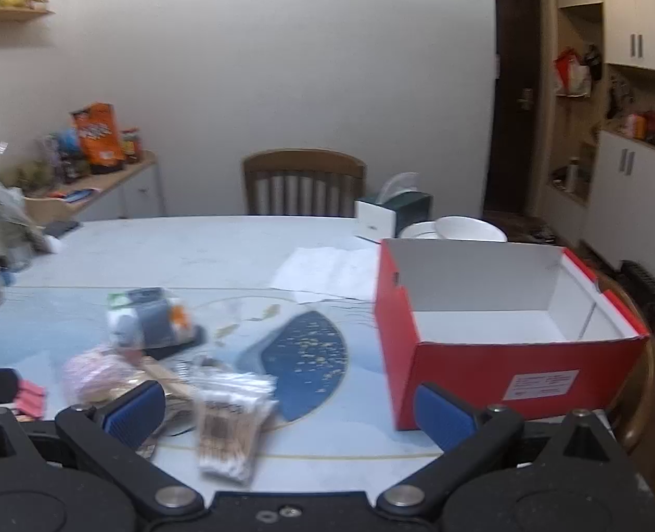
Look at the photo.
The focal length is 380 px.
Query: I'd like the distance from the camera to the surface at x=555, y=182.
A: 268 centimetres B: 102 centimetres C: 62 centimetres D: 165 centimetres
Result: A
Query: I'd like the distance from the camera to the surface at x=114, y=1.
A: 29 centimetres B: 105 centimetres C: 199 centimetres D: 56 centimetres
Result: B
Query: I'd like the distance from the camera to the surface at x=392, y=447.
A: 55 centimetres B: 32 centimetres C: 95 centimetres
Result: B
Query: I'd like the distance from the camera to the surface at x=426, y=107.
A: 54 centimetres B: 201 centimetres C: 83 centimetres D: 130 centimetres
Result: D
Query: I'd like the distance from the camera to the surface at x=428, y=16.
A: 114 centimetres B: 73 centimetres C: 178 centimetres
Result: A
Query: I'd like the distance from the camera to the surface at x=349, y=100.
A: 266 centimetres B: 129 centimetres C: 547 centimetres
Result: B
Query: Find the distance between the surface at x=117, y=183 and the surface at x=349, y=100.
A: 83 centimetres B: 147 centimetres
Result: A
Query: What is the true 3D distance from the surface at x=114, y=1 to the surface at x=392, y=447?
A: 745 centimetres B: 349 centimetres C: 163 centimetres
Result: C
